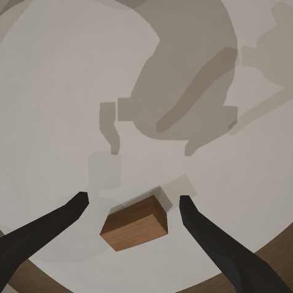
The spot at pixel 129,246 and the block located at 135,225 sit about 3.4 cm from each other.
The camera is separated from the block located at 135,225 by 14.2 cm.
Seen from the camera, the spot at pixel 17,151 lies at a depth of 17.7 cm.
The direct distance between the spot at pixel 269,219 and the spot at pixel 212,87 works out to 20.4 cm.
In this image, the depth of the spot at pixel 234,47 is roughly 13.2 cm.
